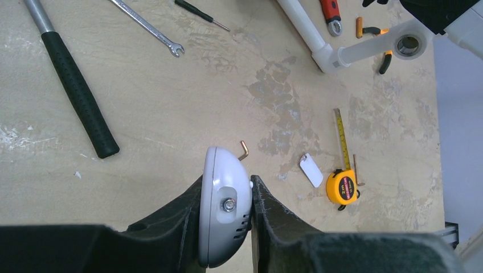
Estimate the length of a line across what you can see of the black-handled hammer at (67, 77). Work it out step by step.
Actual size ≈ 1.9 cm
Edges: (61, 81), (79, 71)
Apparent size = √((79 - 61)² + (81 - 71)²) = 21 px
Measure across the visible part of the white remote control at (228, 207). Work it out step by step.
Actual size ≈ 2.3 cm
Edges: (200, 206), (251, 209)
Apparent size = √((251 - 200)² + (209 - 206)²) = 51 px
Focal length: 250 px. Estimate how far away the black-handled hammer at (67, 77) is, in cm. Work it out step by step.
Depth = focal length · actual size / apparent size = 250 · 1.9 / 21 = 22.6 cm
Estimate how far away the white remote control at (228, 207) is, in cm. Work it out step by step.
Depth = focal length · actual size / apparent size = 250 · 2.3 / 51 = 11.3 cm
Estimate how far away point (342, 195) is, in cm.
40.8
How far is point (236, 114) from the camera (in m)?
0.339
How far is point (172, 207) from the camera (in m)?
0.097
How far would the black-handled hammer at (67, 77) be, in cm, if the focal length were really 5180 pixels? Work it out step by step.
Depth = focal length · actual size / apparent size = 5180 · 1.9 / 21 = 468.7 cm
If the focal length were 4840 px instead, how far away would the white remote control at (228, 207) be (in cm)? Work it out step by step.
Depth = focal length · actual size / apparent size = 4840 · 2.3 / 51 = 218.3 cm
